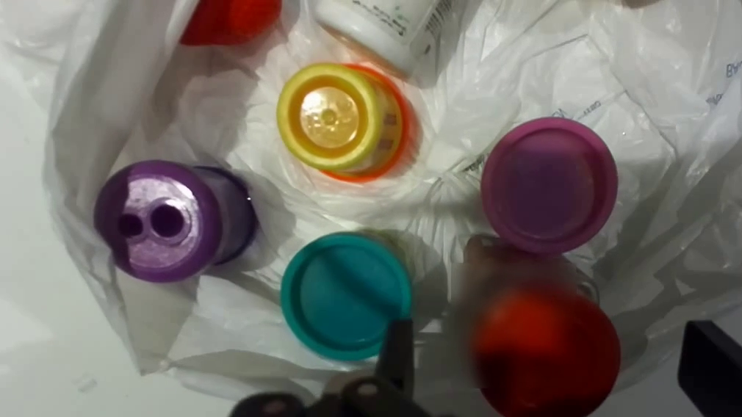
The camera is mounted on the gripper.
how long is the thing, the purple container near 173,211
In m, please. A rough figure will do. It's about 0.06 m long.
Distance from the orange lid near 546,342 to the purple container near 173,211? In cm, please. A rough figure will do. Estimated: 14 cm.
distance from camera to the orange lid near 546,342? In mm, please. I'd say 156 mm.
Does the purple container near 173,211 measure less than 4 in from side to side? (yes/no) yes
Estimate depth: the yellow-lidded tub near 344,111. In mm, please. Depth: 193 mm.
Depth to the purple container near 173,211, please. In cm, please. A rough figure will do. Estimated at 19 cm.
